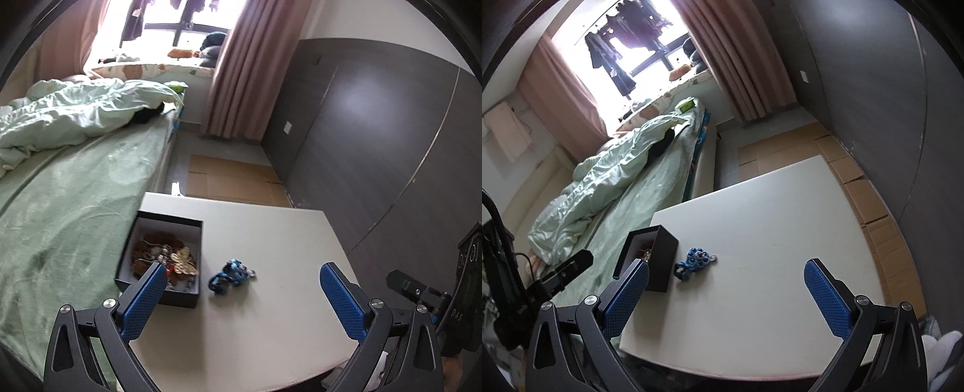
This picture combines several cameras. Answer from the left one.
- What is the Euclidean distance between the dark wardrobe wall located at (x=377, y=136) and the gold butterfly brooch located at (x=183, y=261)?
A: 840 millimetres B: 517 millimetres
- A: 840 millimetres
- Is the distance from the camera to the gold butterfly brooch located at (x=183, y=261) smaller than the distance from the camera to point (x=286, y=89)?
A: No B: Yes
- B: Yes
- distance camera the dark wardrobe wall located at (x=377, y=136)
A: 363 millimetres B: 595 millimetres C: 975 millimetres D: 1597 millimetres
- B: 595 millimetres
